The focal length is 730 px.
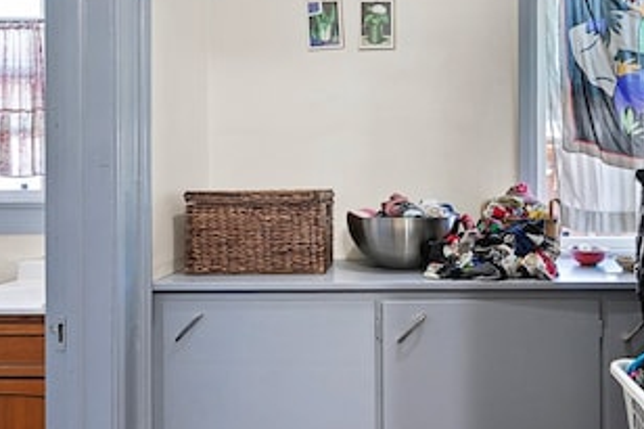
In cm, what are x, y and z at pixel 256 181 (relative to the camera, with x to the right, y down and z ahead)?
(-22, -12, 257)

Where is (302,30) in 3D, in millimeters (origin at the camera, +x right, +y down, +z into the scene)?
(-64, -634, 2515)

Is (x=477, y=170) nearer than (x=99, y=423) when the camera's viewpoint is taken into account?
No

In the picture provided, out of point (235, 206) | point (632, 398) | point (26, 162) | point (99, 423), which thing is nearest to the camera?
point (632, 398)

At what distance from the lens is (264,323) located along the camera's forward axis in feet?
6.70

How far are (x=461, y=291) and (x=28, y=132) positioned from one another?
1722mm

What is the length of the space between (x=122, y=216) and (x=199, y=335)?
16.6 inches

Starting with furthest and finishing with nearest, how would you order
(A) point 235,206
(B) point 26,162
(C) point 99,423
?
(B) point 26,162, (A) point 235,206, (C) point 99,423

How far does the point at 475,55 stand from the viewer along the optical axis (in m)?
2.45

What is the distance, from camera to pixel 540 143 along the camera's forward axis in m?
2.46

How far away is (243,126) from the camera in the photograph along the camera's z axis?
2564mm

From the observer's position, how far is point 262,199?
2.18 meters

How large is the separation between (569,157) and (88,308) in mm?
1589

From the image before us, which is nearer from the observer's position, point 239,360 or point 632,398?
point 632,398

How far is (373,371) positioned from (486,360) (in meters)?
0.31

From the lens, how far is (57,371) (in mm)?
1847

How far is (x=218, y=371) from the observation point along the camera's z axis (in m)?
2.06

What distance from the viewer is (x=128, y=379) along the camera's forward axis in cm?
195

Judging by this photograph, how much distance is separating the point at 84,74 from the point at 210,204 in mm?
546

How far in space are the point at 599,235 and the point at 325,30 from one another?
1177 millimetres

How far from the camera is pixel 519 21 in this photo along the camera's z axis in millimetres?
2425

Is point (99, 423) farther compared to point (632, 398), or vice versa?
point (99, 423)

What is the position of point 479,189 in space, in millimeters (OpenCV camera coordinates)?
(543, -87, 2471)
